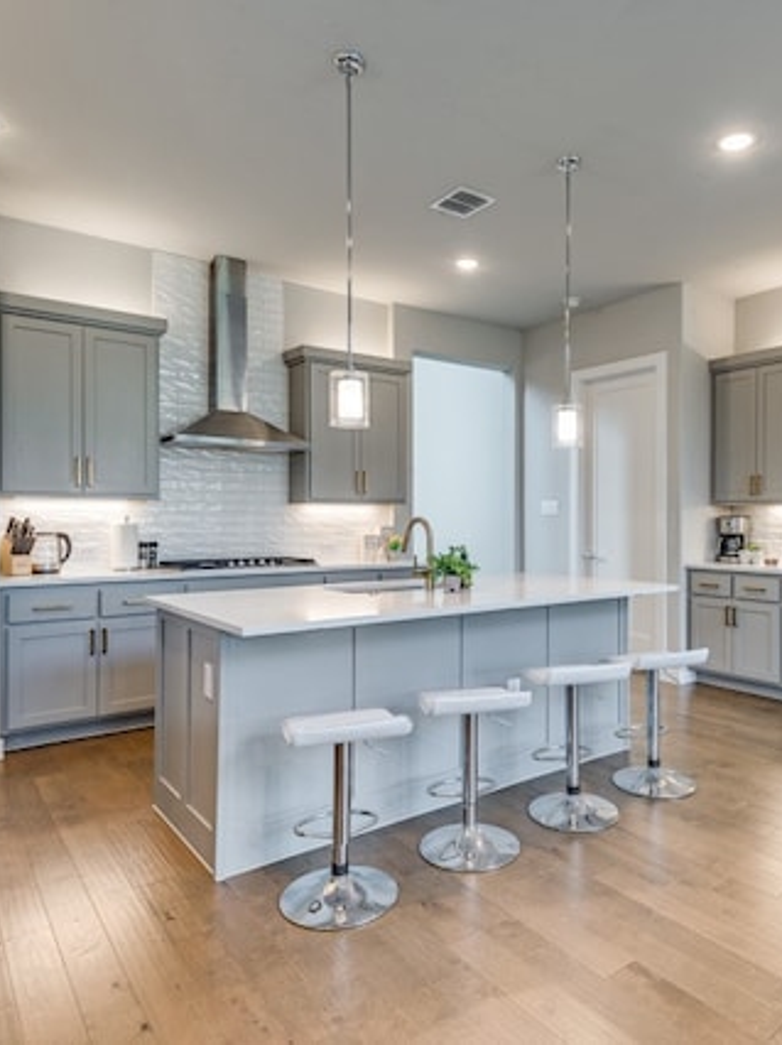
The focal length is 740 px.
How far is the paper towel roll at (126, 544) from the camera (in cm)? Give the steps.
Edges: (125, 518), (124, 570)
Real span ≈ 32.2 cm
Apparent span = sqrt((125 - 124)^2 + (570 - 518)^2) = 52 px
Distance from the camera = focal length * real span / apparent span = 740 * 32.2 / 52 = 458.2 cm
